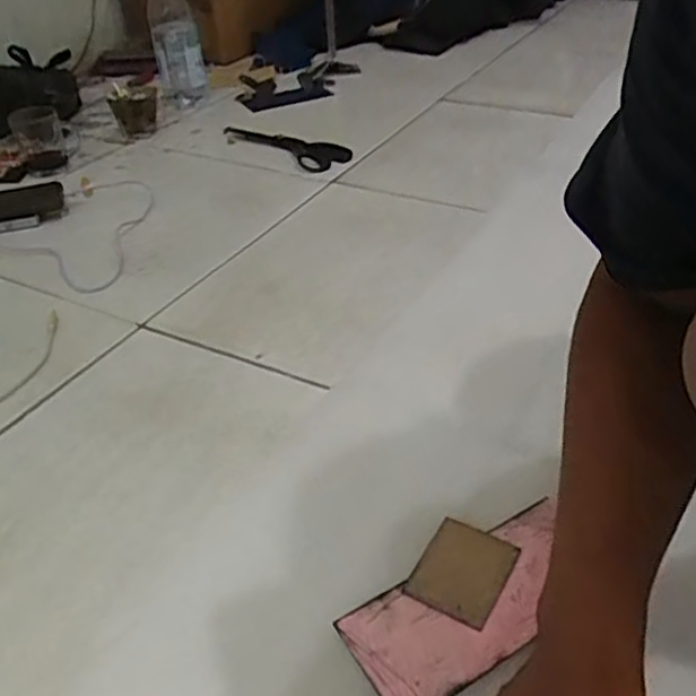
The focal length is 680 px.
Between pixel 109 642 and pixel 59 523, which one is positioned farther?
pixel 59 523

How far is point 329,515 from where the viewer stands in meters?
0.499

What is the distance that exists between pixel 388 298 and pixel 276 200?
0.939ft

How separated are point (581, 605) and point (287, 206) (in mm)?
695

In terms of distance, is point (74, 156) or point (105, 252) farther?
point (74, 156)

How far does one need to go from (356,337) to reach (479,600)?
0.312m

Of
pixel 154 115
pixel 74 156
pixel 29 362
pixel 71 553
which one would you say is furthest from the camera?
pixel 154 115

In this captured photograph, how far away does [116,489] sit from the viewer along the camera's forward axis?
0.538 m

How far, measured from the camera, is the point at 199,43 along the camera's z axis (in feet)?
4.149

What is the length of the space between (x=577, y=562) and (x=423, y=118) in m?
0.964

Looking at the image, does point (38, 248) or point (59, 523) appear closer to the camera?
point (59, 523)

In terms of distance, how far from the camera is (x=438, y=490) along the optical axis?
513 mm

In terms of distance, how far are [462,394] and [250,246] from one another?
0.380m

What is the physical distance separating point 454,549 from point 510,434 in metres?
0.121

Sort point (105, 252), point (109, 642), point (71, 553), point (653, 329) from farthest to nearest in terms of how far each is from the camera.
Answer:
point (105, 252) > point (71, 553) > point (109, 642) > point (653, 329)

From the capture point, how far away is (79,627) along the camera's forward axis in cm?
44.7

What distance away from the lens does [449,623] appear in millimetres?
432

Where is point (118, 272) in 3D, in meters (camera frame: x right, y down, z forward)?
(-0.264, -0.086, 0.786)

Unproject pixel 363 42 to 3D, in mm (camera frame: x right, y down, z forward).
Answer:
(35, -698, 1562)

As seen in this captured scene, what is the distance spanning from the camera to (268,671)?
0.415 m

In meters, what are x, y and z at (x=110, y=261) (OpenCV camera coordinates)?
(-0.280, -0.102, 0.805)

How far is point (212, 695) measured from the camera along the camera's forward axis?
406mm

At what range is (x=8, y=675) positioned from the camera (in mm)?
425
